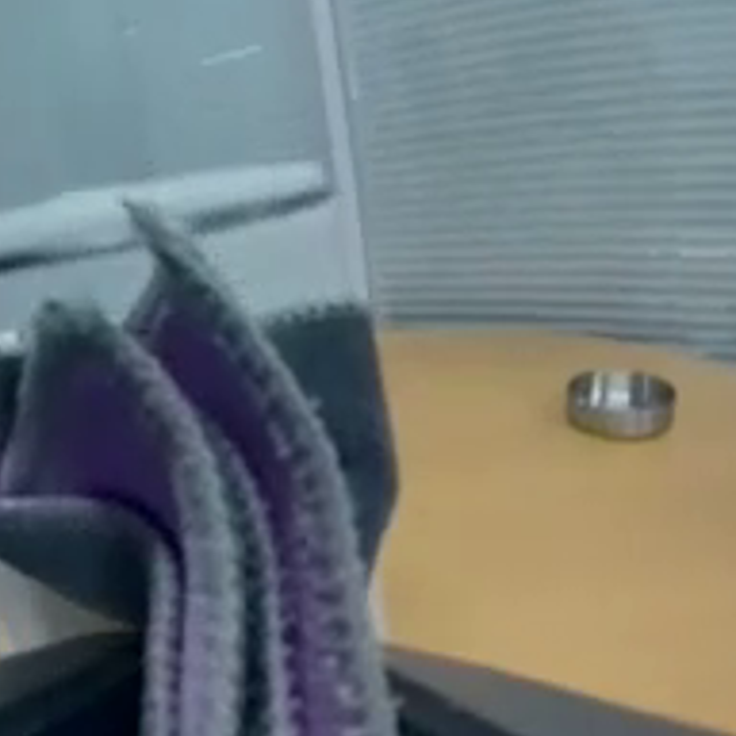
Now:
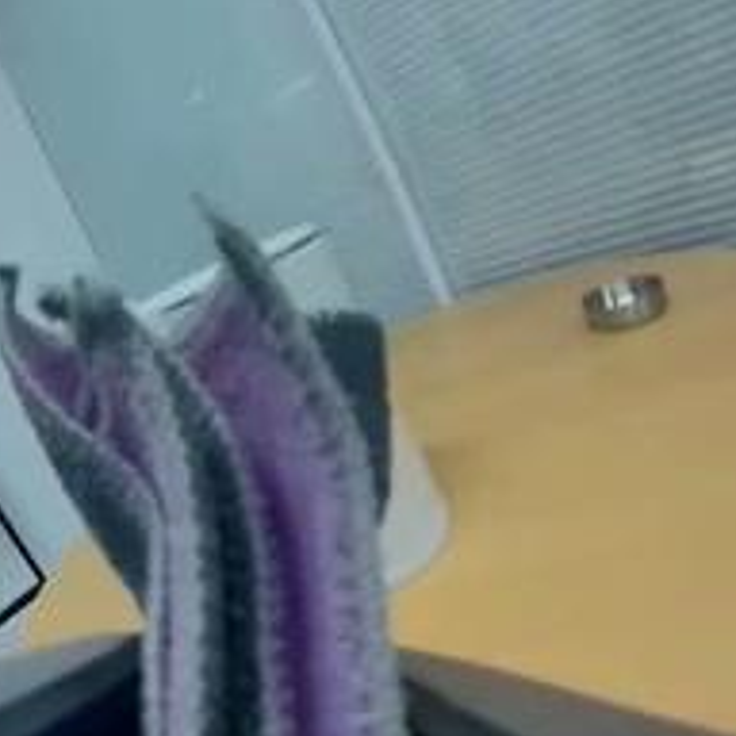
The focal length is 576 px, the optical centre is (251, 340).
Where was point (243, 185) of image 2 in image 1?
[154, 142]
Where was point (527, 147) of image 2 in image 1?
[509, 193]
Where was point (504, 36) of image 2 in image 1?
[526, 56]
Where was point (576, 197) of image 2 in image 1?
[547, 268]
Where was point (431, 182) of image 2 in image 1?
[380, 199]
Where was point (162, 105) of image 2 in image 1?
[87, 15]
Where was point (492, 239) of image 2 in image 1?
[432, 287]
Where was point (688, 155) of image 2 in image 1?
[690, 260]
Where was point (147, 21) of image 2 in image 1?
out of view
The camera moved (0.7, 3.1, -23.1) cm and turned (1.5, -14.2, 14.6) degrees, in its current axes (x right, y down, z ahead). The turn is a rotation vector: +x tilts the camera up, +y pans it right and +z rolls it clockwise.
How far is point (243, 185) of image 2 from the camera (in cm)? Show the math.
In image 1: (154, 142)
Lens distortion: too large to triangulate
Estimated depth: about 129.3 cm
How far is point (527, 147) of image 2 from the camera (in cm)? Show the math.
In image 1: (509, 193)
Lens distortion: too large to triangulate
Estimated depth: about 87.3 cm
